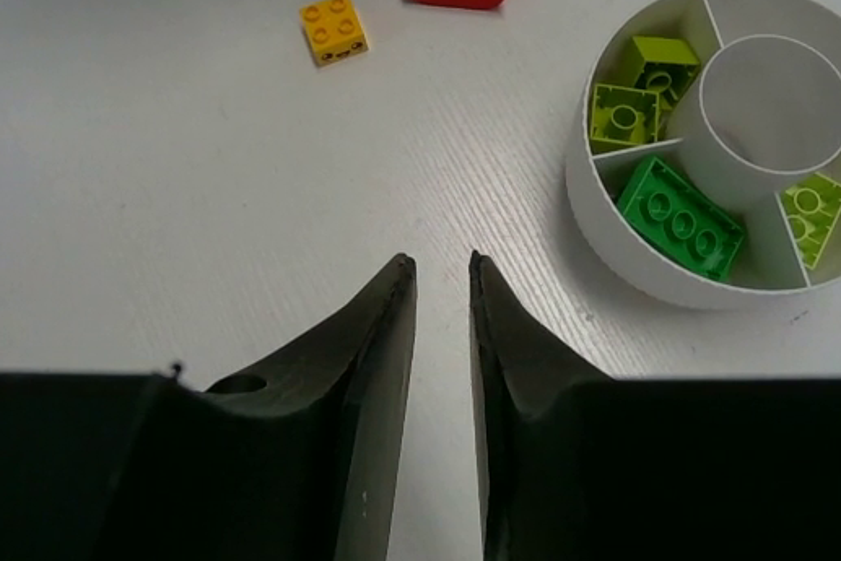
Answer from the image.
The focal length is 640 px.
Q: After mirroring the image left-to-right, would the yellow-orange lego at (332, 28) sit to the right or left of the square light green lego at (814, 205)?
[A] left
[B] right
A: B
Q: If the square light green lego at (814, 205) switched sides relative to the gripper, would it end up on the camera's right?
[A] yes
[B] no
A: B
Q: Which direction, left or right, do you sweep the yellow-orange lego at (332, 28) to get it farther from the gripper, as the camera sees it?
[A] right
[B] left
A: B
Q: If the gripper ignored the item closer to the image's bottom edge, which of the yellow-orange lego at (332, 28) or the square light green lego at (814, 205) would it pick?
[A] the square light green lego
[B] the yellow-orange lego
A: B
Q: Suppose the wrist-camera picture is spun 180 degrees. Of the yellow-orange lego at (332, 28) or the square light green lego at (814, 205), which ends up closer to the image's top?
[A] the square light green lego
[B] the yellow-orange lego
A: A
